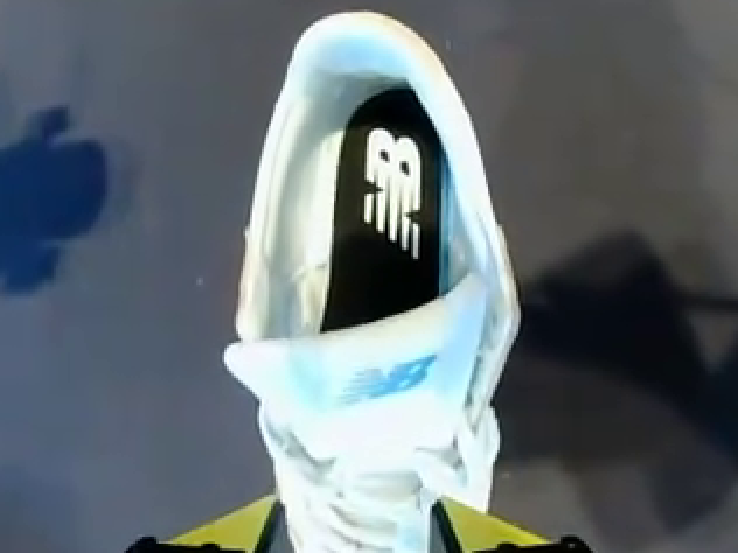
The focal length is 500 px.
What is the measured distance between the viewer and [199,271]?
0.909 feet

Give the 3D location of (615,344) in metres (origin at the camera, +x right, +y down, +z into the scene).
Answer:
(0.135, 0.035, 0.245)

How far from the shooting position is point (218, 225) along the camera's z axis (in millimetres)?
278

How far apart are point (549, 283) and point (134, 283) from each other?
244mm

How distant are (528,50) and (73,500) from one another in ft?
1.39

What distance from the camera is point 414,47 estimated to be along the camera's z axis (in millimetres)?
159

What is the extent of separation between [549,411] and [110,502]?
28.5 cm

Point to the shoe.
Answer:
[370, 348]

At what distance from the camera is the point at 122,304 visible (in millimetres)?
283

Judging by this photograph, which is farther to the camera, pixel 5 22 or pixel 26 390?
pixel 5 22

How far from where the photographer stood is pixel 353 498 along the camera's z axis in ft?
0.57

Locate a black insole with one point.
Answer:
(377, 197)

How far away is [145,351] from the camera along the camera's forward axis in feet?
0.91

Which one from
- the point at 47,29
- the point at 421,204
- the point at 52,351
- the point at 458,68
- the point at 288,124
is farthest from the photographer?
the point at 47,29

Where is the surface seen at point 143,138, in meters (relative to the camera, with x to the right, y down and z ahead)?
(-0.145, -0.092, 0.289)

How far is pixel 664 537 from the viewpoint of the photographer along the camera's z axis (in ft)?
0.75

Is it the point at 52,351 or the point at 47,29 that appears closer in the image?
the point at 52,351

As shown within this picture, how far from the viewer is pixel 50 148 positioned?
11.84 inches

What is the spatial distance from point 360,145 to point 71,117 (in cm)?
23.0
